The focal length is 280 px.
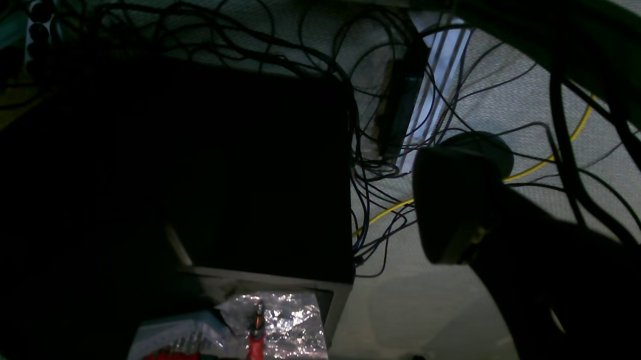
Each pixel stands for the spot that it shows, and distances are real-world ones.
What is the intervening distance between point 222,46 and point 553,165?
80.4 cm

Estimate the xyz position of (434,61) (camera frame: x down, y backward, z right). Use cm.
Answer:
(-22.2, -51.0, 21.3)

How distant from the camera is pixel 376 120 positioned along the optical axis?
1.997 feet

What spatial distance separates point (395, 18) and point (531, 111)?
1.201 ft

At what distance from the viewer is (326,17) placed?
50.0 centimetres

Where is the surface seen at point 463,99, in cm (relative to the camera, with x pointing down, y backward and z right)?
(-17.3, -57.9, 30.6)

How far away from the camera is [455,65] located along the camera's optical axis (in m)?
0.518

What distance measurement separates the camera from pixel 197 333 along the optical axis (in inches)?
10.99

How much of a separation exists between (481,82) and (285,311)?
1.888 ft

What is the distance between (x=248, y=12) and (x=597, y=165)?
0.907m

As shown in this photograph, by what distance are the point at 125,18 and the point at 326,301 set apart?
2.055 ft

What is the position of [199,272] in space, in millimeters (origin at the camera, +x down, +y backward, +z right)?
(77, -230, -100)

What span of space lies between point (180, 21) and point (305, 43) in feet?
0.790

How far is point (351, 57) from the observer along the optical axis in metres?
0.536

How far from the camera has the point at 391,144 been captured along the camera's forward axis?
61.1 centimetres

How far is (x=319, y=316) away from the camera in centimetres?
25.8

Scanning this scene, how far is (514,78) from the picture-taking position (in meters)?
0.549

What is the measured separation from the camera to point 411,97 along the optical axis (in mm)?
542

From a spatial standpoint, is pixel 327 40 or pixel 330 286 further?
pixel 327 40

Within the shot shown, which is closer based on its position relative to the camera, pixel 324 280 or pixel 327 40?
pixel 324 280
